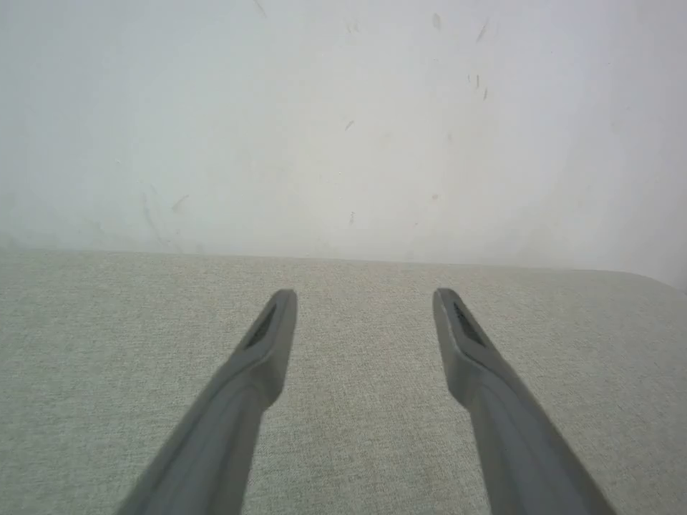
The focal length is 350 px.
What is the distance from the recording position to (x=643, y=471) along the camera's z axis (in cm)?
19.7

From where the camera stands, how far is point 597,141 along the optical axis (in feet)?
1.734

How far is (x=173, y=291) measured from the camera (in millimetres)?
313

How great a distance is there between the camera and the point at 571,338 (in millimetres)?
305

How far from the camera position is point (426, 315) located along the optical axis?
0.312 m

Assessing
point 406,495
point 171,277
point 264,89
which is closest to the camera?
point 406,495

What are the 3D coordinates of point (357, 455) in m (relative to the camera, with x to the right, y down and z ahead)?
(0.008, 0.109, 0.194)

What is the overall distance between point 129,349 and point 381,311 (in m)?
0.188

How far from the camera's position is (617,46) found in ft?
1.459

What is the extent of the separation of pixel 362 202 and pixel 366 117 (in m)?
0.120

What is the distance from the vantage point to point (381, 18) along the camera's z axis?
15.27 inches

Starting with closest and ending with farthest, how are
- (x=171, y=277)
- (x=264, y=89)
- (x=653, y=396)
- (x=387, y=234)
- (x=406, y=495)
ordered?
(x=406, y=495), (x=653, y=396), (x=171, y=277), (x=264, y=89), (x=387, y=234)

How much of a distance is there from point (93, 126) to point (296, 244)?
279 mm

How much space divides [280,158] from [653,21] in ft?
1.832

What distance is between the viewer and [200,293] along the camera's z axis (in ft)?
1.031

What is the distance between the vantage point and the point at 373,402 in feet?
0.739

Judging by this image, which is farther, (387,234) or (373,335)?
(387,234)

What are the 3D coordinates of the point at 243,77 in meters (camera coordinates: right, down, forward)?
(-0.114, -0.205, 0.405)

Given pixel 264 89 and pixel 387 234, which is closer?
pixel 264 89

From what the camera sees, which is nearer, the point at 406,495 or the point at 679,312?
the point at 406,495

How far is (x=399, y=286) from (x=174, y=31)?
13.89 inches

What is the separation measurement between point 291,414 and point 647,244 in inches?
32.85

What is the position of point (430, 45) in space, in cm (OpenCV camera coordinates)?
(10.5, -25.8, 41.1)
